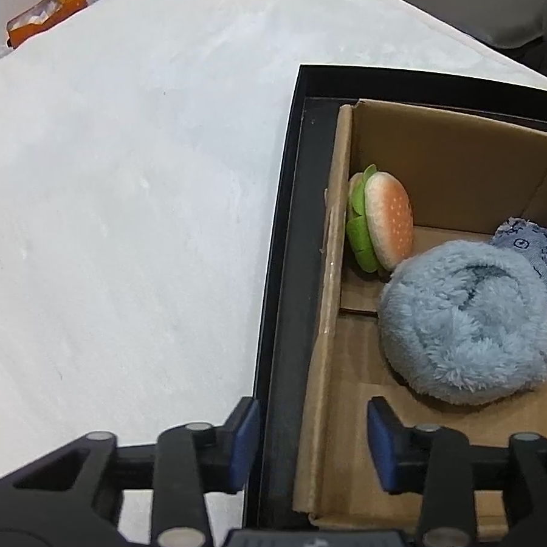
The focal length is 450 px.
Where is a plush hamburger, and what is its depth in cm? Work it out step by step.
Pixel: (378, 208)
Edges: (379, 171), (379, 269)
Size in the image = 269 − 171 = 98 px
Actual size ≈ 5.2 cm
Distance = focal length × actual size ÷ size in the image = 450 × 5.2 ÷ 98 = 23.9 cm
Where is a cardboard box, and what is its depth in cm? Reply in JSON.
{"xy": [483, 172], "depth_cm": 23.8}
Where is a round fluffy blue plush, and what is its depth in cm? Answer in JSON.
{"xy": [466, 315], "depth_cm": 19.4}
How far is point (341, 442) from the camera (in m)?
0.221
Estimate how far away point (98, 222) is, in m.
0.298
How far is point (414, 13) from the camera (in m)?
0.432
